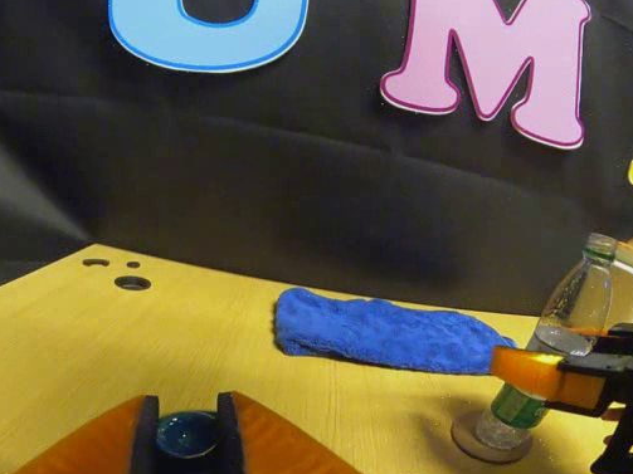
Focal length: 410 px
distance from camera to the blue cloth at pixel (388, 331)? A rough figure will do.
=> The camera is 0.51 m from the blue cloth at pixel (388, 331).
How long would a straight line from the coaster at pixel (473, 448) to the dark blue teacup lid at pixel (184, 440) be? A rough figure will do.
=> approx 0.32 m
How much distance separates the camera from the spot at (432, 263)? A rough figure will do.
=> Depth: 0.63 m.
